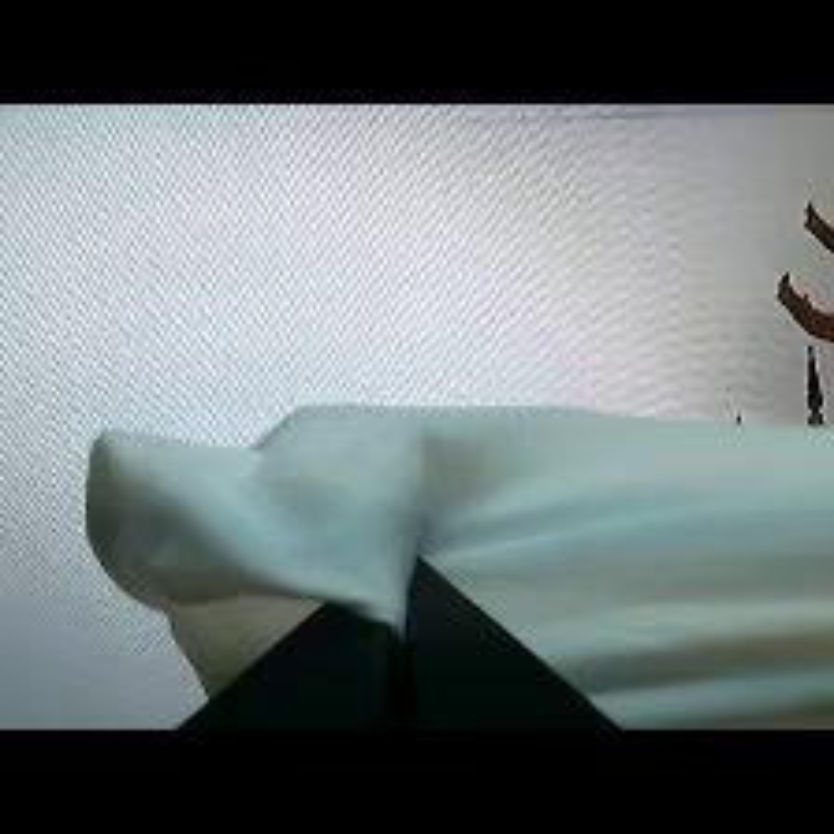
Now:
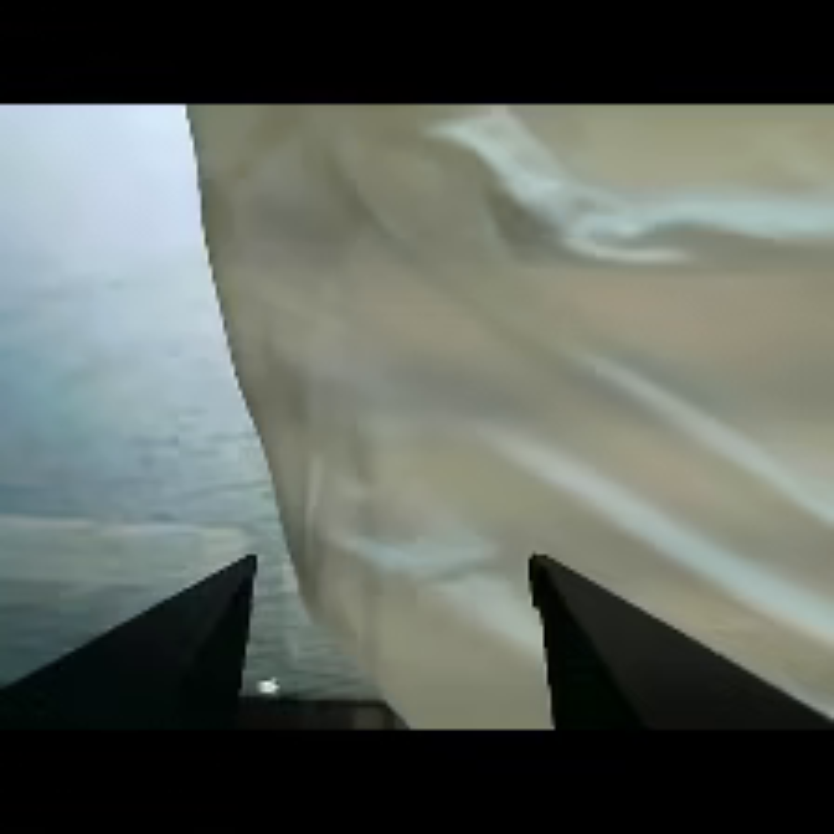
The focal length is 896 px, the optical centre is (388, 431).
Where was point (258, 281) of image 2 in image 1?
out of view
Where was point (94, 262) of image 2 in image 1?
out of view
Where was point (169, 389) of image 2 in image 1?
out of view
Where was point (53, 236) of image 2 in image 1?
out of view
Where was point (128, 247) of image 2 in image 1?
out of view
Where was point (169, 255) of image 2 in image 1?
out of view
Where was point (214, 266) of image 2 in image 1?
out of view
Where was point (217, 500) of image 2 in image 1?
out of view
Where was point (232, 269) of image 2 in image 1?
out of view
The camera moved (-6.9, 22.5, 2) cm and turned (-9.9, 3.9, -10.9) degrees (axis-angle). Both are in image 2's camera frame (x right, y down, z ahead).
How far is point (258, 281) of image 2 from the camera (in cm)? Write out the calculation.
Match in image 1: out of view, so can't triangulate
Depth by eye ~ 29.1 cm
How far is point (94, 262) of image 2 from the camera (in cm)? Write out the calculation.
Match in image 1: out of view, so can't triangulate
Depth by eye ~ 28.8 cm
